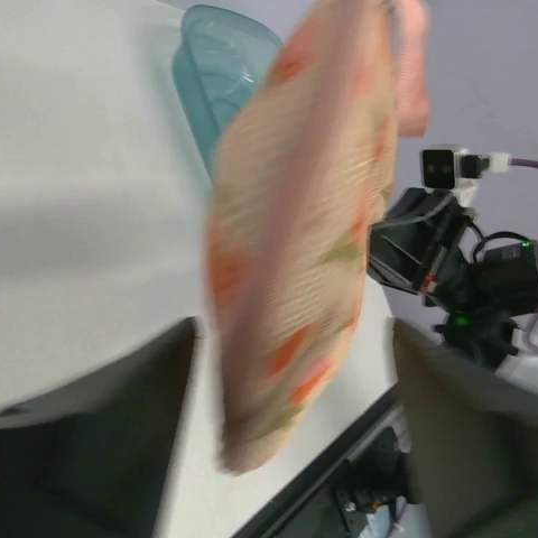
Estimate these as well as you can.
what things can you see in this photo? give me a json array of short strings ["patterned cloth", "clear blue plastic container", "white table", "black robot arm", "dark gripper fingers", "cables"]
Are my fingertips within 8 cm of the point located at (294, 247)? yes
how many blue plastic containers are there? there's one blue plastic container.
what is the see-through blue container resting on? it's on the white table.
